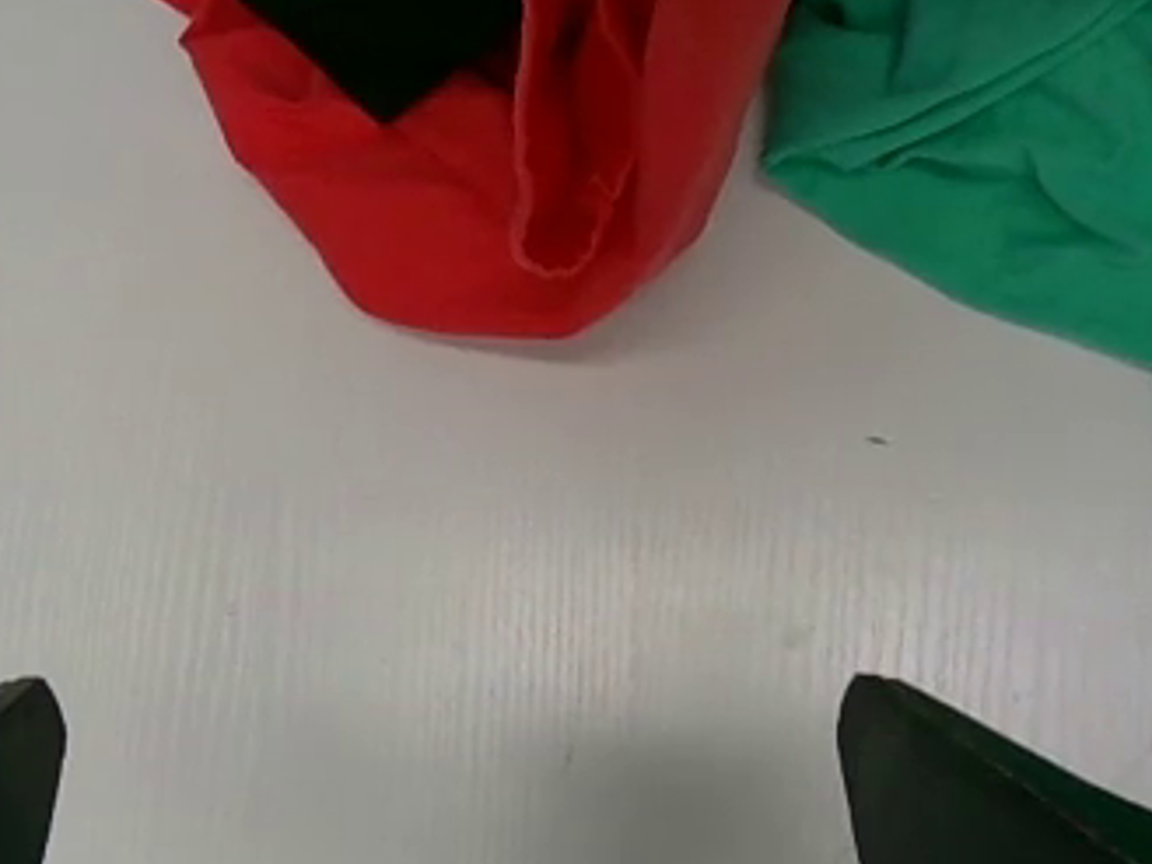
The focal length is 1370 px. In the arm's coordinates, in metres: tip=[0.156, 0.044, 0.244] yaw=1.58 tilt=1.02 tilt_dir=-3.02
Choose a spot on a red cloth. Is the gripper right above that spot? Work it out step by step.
Red cloth: at (618, 96)
Where the gripper would land: (603, 718)
Gap right in the image ≈ 0.013 m
Gap up in the image ≈ 0.127 m
Image right, in the arm's axes = (cos(yaw), sin(yaw)) = (cos(1.58), sin(1.58)) = (-0.009, 1.000)
Image up, in the arm's axes = (-sin(yaw), cos(yaw)) = (-1.000, -0.009)
Move = gap right · image right + gap up · image up = 0.013 · (-0.009, 1.000) + 0.127 · (-1.000, -0.009) = (-0.127, 0.012) m
Target = tip + move = (0.156, 0.044) + (-0.127, 0.012) = (0.029, 0.056) m
Length of the move = √((-0.127)² + 0.012²) = 0.128 m
Lined up (within 0.02 m)? 0.128 ≥ 0.02, so no
